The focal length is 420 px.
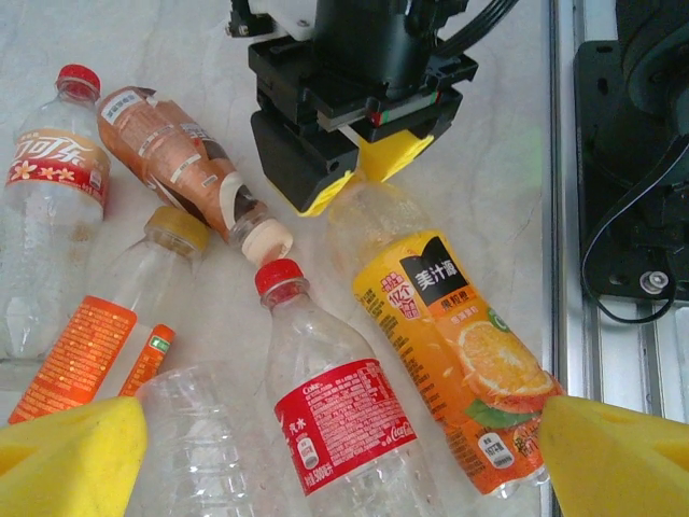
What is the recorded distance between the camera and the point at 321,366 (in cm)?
21.4

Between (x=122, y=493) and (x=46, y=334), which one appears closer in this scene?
(x=122, y=493)

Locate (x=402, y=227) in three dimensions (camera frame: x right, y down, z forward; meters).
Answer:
(0.035, -0.018, 0.236)

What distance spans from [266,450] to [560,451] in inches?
7.59

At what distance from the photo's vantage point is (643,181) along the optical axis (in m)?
0.214

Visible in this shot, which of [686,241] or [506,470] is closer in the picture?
[506,470]

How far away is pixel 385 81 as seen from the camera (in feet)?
0.615

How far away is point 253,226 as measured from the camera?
0.274 meters

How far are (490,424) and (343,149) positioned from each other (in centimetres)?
14.3

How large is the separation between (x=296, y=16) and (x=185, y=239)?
0.489 feet

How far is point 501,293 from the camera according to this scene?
264 mm

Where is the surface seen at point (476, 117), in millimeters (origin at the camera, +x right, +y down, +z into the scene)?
(103, -106, 315)

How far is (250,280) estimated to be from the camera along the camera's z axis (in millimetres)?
294

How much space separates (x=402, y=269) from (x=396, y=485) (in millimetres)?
101

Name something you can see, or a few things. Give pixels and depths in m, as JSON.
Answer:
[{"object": "orange juice bottle", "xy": [453, 345], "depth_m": 0.201}]

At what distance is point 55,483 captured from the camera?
0.215 feet

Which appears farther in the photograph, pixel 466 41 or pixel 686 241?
pixel 686 241

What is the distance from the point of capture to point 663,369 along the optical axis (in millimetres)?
233
